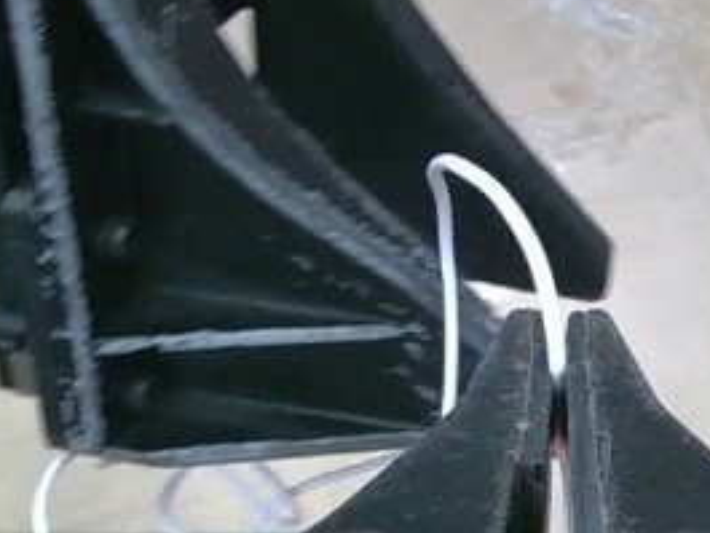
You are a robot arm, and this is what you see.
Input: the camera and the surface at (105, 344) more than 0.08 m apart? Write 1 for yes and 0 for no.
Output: 1
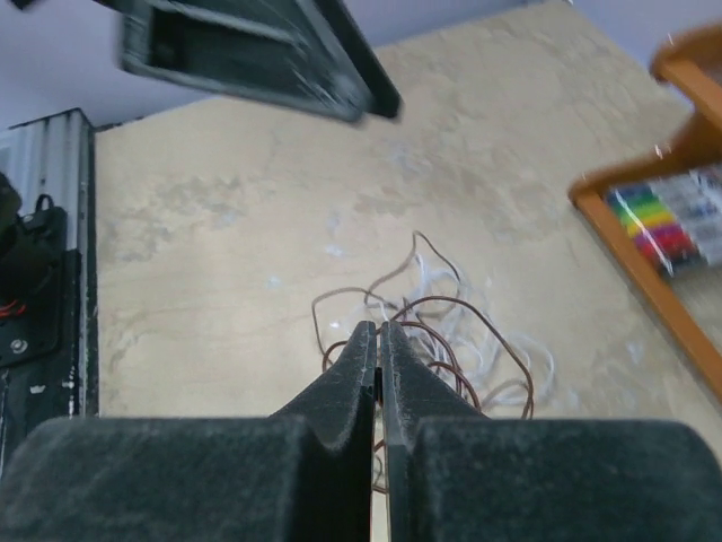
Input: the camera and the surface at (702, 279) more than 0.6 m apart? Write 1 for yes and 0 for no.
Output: 0
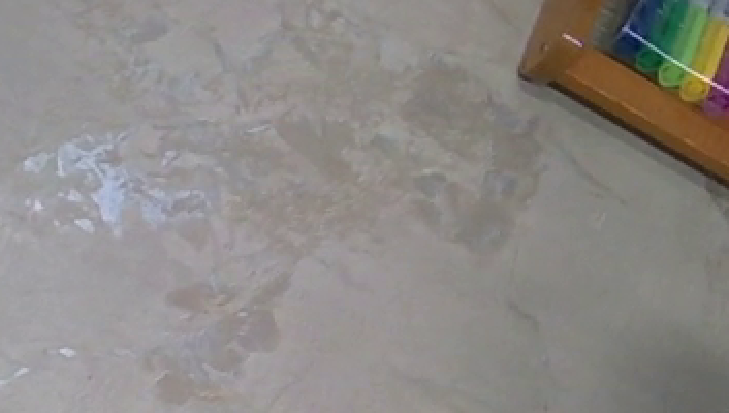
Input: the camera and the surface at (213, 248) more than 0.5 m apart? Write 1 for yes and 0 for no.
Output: 0
